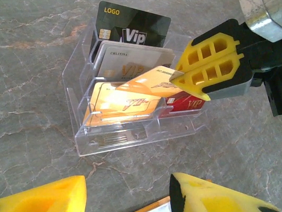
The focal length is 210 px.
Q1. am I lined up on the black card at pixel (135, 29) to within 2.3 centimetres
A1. nope

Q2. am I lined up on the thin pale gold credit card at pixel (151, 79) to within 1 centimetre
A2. nope

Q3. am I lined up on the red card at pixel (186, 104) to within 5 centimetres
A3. nope

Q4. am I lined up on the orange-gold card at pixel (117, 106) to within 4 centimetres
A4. yep

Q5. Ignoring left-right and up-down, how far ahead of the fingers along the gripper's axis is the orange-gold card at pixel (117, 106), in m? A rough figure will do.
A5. 0.13 metres

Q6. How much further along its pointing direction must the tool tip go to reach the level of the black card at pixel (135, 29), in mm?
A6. 148 millimetres

